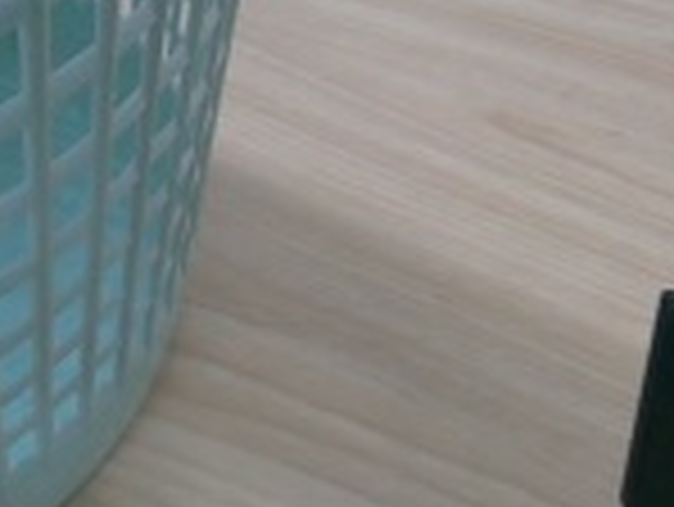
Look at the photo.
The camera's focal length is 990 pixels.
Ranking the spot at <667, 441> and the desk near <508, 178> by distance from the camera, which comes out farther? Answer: The desk near <508, 178>
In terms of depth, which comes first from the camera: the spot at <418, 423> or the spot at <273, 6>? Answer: The spot at <418, 423>
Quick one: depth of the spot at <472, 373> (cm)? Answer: 21.4 cm
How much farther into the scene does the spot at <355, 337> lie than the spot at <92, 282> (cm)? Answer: 6.9 cm
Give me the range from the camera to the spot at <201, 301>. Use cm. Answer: 21.9 cm
